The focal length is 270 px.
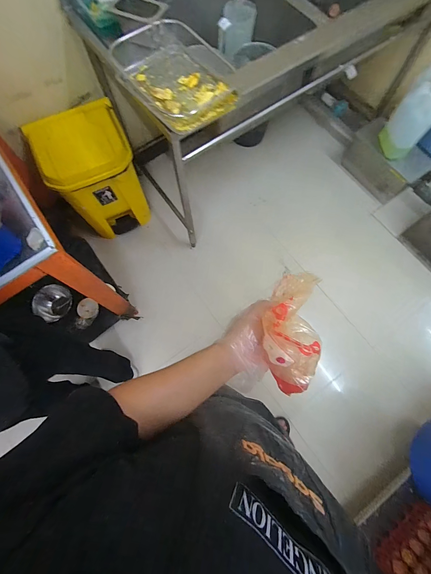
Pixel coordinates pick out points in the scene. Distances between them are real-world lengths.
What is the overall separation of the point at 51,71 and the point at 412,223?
2188mm

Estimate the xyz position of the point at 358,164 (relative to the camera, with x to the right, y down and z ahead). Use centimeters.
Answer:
(93.0, -79.6, 174.2)

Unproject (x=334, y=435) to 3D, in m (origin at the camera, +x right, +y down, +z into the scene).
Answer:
(0.678, 0.849, 1.527)

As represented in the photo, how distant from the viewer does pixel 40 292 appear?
131.8 cm

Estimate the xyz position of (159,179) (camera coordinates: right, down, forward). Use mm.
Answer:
(-370, -713, 1776)

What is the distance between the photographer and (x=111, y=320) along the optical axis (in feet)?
4.66

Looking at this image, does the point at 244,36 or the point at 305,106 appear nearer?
the point at 244,36

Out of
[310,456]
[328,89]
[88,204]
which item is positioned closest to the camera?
[88,204]

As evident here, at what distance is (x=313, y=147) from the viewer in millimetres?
1865

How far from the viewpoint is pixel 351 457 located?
1485mm

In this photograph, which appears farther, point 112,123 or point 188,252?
point 188,252

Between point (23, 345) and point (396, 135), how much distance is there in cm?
224.6

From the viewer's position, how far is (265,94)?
105.4 cm

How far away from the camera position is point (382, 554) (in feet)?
3.23

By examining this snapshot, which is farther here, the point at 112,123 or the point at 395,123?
the point at 395,123

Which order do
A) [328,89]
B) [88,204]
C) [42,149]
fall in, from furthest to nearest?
[328,89] > [88,204] > [42,149]

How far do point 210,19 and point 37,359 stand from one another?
170.3 centimetres

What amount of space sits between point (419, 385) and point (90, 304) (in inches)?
74.83

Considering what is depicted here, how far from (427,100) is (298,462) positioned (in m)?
1.78

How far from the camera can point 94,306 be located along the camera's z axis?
4.560 ft

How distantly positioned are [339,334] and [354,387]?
0.992 ft

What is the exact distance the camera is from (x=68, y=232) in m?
1.56

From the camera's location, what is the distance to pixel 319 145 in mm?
1842
